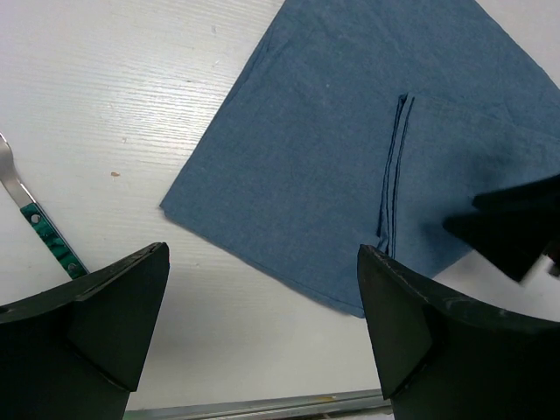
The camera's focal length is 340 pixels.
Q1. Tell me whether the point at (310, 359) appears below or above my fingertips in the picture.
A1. below

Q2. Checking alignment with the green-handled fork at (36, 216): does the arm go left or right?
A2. left

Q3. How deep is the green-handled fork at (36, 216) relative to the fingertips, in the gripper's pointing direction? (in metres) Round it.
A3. 0.08 m

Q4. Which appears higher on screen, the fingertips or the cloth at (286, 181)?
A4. the cloth at (286, 181)

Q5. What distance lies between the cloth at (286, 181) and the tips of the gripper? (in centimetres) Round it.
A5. 19 cm

